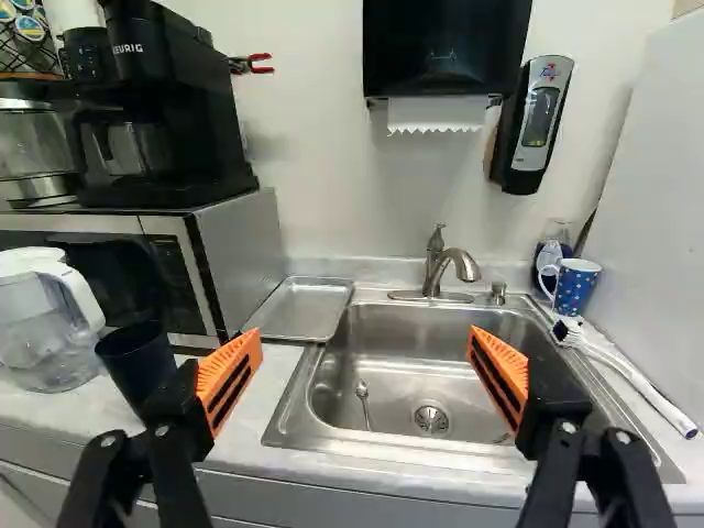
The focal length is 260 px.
Prompt: Next, the distance between point (354, 279) and point (582, 331). I need it in metres. Answer in JSON.
Response: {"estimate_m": 0.580}

Prompt: Point (527, 230) or point (582, 331): which one is farther away from the camera? Answer in JSON.
Response: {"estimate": "point (527, 230)"}

Prompt: From the camera's point of view, is point (131, 173) more than 0.3 metres away? Answer in JSON.
Response: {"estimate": true}

Prompt: How much distance separates the camera from point (438, 453)? I need it in metres. Answer in JSON.
Response: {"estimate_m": 0.368}

